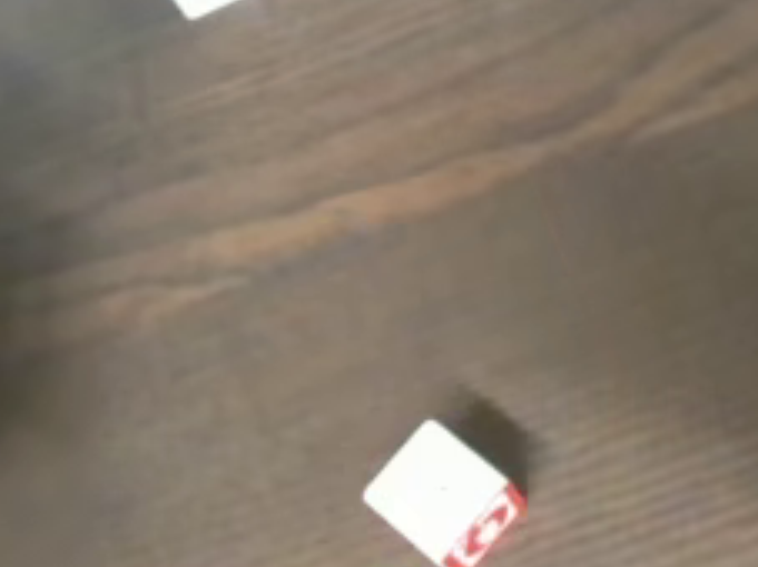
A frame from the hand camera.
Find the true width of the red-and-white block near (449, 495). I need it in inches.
1.5 inches.
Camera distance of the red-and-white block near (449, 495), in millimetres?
299 millimetres.
